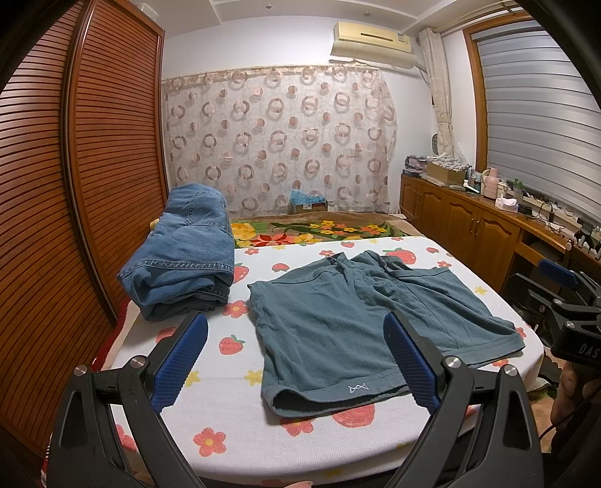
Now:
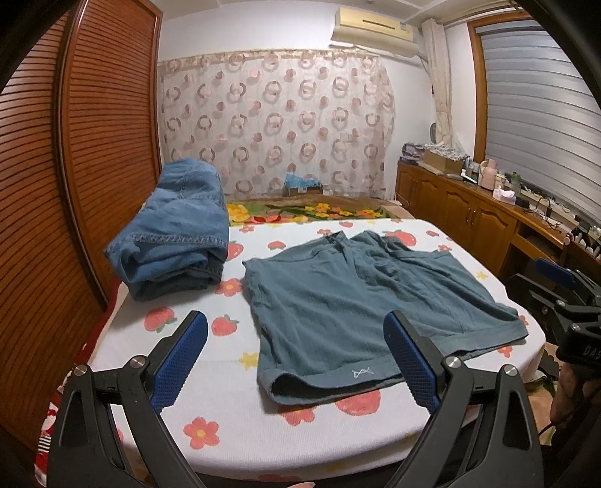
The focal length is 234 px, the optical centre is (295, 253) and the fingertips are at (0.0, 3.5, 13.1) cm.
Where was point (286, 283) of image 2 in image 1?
[289, 305]
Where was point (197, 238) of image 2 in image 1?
[204, 264]
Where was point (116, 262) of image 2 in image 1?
[129, 286]
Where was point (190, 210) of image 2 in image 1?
[197, 236]
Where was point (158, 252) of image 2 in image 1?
[168, 277]
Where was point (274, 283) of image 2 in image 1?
[278, 305]
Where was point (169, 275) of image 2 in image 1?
[179, 298]
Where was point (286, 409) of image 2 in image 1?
[287, 421]
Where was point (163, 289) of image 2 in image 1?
[173, 311]
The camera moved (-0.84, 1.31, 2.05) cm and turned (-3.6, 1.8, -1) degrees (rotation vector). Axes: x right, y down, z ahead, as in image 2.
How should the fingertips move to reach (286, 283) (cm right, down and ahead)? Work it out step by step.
Same point in image 1: (289, 305)
Lens distortion: small
Corrected for the turn = (289, 305) rotated by (3.6, -1.8, 1) degrees = (281, 290)
Parallax in y = 290 - 283 = 7 px, too small to triangulate
Estimated depth ~ 32.1 cm
Right of the camera = (x - centre x) * depth / focal length = (286 - 295) * 32.1 / 234 = -1.2 cm
Down from the camera = (y - centre y) * depth / focal length = (283 - 253) * 32.1 / 234 = 4.1 cm
From the fingertips = (right, down, depth) - fingertips = (-1.2, 4.1, 32.1) - (0.0, 3.5, 13.1) = (-1.2, 0.6, 19.0) cm
Would the fingertips close on that exact spot? no
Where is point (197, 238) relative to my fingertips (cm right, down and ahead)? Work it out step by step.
Same point in image 1: (204, 264)
Lens distortion: too large to triangulate
Estimated depth ~ 29.1 cm
Right of the camera ~ -13.0 cm
Down from the camera ~ -1.9 cm
From the fingertips = (right, down, depth) - fingertips = (-13.0, -1.9, 29.1) - (0.0, 3.5, 13.1) = (-13.0, -5.4, 16.0) cm
Would the fingertips close on that exact spot? no
